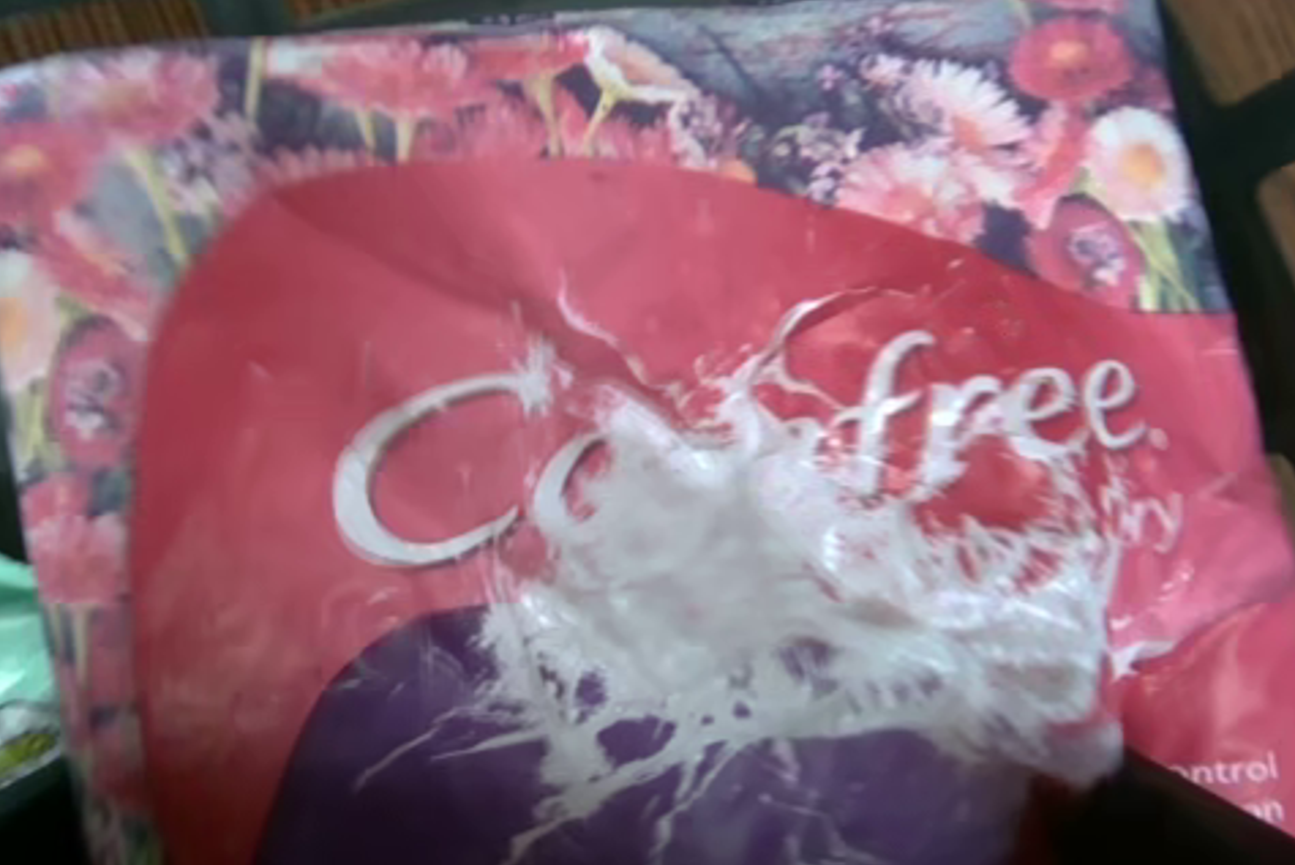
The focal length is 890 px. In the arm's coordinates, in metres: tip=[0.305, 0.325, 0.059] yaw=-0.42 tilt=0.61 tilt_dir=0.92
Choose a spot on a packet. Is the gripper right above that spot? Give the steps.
Packet: pixel (647, 492)
Going straight down, the gripper lands at: (578, 799)
Error right in the picture ≈ 0.002 m
Error up in the picture ≈ 0.030 m
Picture right, in the arm's axes = (cos(yaw), sin(yaw)) = (cos(-0.42), sin(-0.42)) = (0.913, -0.408)
Picture up, in the arm's axes = (-sin(yaw), cos(yaw)) = (0.408, 0.913)
Move = error right × picture right + error up × picture up = 0.002 × (0.913, -0.408) + 0.030 × (0.408, 0.913) = (0.014, 0.027) m
Goal = tip + move = (0.305, 0.325) + (0.014, 0.027) = (0.319, 0.352) m
Length of the move = √(0.014² + 0.027²) = 0.030 m
Lined up (within 0.02 m)? 0.030 ≥ 0.02, so no
